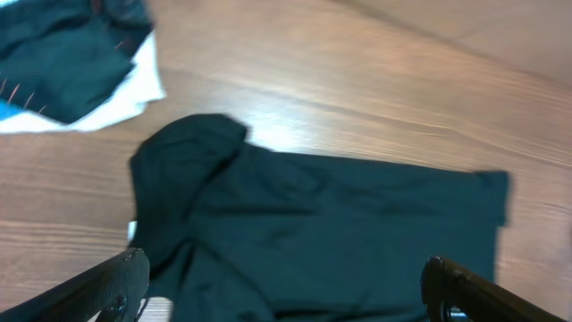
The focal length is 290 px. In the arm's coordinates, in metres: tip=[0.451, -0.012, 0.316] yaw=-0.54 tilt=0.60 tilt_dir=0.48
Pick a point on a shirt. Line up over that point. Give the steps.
Shirt: at (314, 233)
Spot straight below the gripper: (207, 196)
Offset right in the image ~ 0.157 m
Offset up in the image ~ -0.056 m
Image right, in the arm's axes = (cos(yaw), sin(yaw)) = (cos(-0.54), sin(-0.54)) = (0.858, -0.514)
Image up, in the arm's axes = (-sin(yaw), cos(yaw)) = (0.514, 0.858)
Move = offset right * image right + offset up * image up = 0.157 * (0.858, -0.514) + (-0.056) * (0.514, 0.858) = (0.106, -0.129) m
New position = tip + move = (0.451, -0.012) + (0.106, -0.129) = (0.557, -0.141) m
Distance to move = sqrt(0.106**2 + (-0.129)**2) = 0.167 m
Lined up to begin with (within 0.02 m)? 0.167 >= 0.02, so no
